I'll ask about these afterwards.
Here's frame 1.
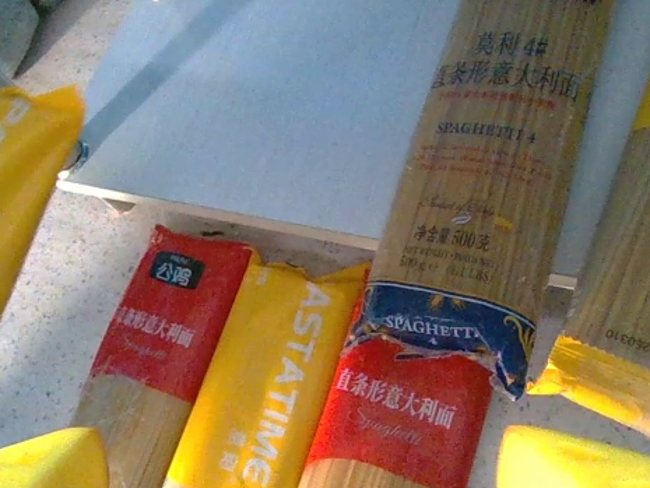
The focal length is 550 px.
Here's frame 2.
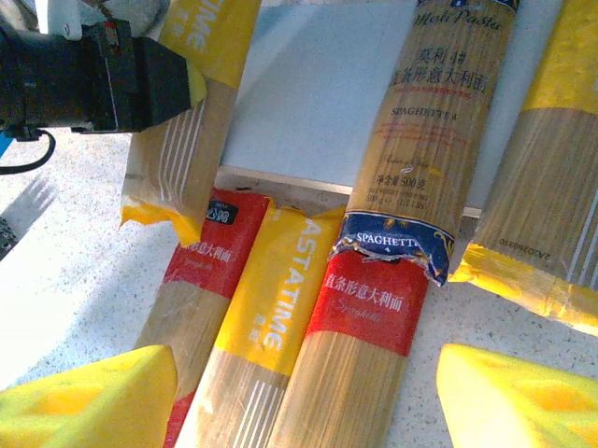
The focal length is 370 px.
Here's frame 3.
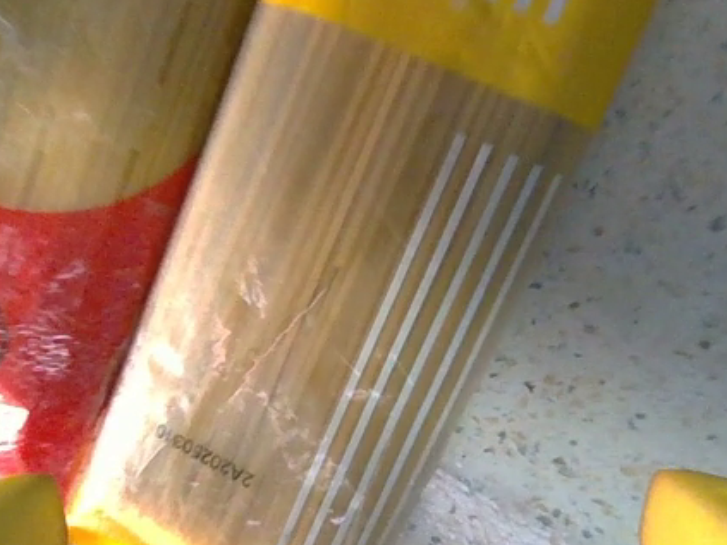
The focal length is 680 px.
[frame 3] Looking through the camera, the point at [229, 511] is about 15.5 cm away.
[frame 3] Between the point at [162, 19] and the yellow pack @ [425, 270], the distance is 8.1 cm.
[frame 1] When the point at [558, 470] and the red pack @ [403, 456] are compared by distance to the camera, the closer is the point at [558, 470].
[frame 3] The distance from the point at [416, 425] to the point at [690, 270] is 7.2 cm.
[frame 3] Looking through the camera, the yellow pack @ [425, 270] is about 14.0 cm away.
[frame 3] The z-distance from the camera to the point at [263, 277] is 14.9 cm.
